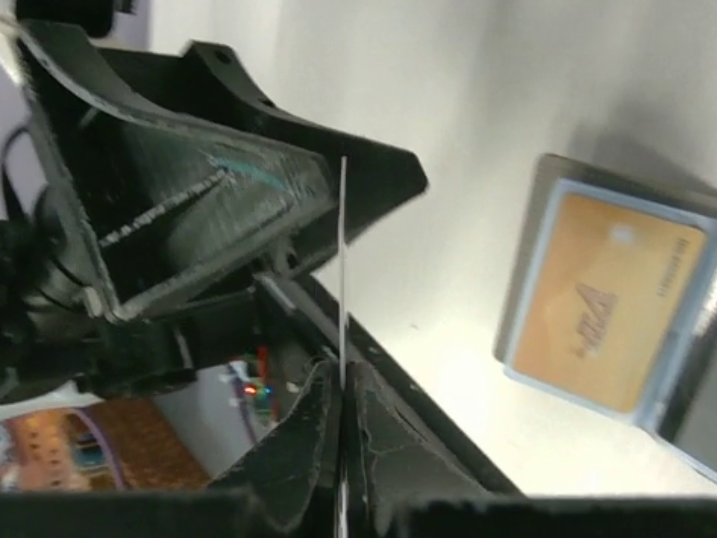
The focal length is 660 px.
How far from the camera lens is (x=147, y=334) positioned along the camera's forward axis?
472 millimetres

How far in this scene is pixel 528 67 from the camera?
30.2cm

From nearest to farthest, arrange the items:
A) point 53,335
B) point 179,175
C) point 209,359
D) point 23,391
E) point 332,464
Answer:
point 332,464, point 179,175, point 53,335, point 23,391, point 209,359

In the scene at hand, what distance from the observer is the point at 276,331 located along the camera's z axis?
529mm

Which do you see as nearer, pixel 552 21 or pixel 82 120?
pixel 82 120

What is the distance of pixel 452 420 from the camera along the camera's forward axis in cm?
38.7

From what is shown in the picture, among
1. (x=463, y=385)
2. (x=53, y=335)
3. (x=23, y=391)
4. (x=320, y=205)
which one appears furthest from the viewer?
(x=463, y=385)

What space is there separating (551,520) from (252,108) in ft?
0.716

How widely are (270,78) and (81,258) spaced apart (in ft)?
1.029

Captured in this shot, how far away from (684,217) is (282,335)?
0.341 meters

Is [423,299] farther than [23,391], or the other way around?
[423,299]

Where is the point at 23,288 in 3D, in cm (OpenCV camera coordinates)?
(-13.8, 0.8, 26.7)

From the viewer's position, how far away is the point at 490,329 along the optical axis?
34.8 centimetres

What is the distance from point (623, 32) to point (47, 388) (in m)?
0.308

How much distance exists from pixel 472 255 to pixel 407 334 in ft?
0.264

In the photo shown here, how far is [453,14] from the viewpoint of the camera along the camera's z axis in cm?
33.4

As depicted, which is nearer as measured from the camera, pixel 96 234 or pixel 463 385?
pixel 96 234

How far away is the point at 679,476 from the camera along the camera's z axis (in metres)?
0.271

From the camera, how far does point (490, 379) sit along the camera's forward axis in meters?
0.355

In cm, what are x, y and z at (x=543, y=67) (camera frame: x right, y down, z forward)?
(8.2, -8.9, 29.6)

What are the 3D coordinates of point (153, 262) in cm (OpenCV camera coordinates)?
(-6.4, -0.2, 20.3)

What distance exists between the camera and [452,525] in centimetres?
3.2

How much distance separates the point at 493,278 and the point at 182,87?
0.587 feet
